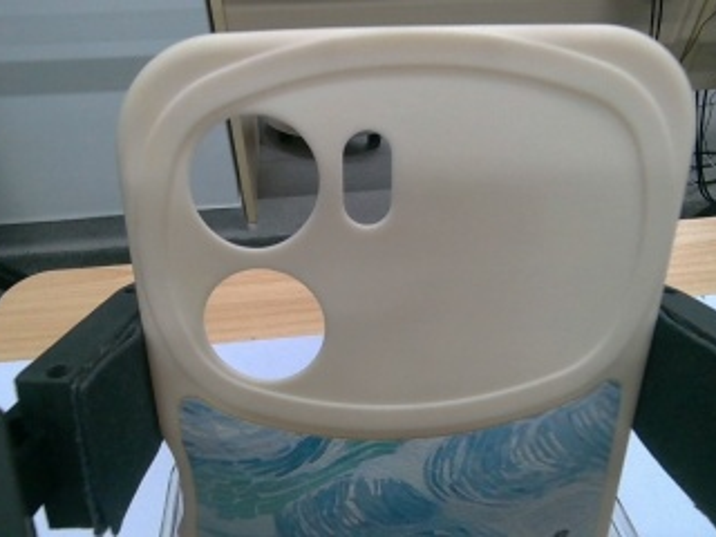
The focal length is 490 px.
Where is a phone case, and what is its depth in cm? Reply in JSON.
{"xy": [412, 278], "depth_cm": 7.4}
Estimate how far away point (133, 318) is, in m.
0.078
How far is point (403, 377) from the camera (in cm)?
7.8
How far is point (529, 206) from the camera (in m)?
0.071
